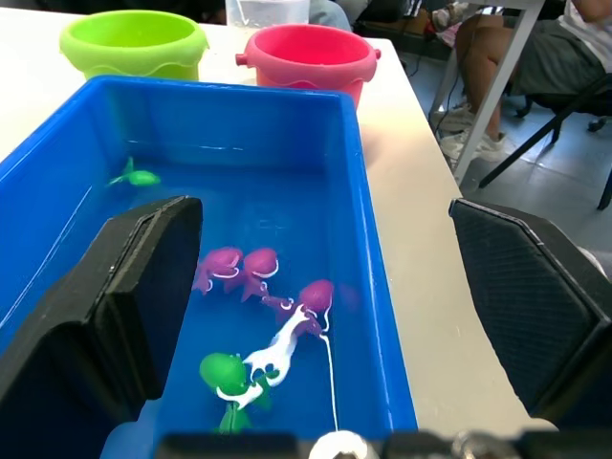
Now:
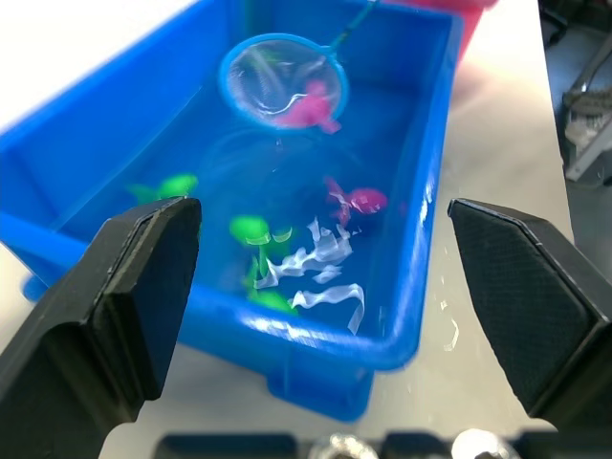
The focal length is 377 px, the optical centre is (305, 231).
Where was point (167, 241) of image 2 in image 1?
on the gripper
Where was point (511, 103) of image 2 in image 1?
[405, 152]
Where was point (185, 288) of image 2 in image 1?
on the gripper
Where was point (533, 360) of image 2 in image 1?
on the gripper
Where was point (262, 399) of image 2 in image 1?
out of view
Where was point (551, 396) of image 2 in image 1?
on the gripper
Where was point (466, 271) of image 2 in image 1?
on the gripper
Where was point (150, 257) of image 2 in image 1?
on the gripper
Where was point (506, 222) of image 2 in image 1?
on the gripper
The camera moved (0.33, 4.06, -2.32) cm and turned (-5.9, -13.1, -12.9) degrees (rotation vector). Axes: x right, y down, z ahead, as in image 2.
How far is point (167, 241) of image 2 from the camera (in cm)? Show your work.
Match in image 1: it moves with the camera, so can't triangulate
Depth by eye: about 7.2 cm
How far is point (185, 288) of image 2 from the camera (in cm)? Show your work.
Match in image 1: it moves with the camera, so can't triangulate
Depth by eye: about 8.5 cm
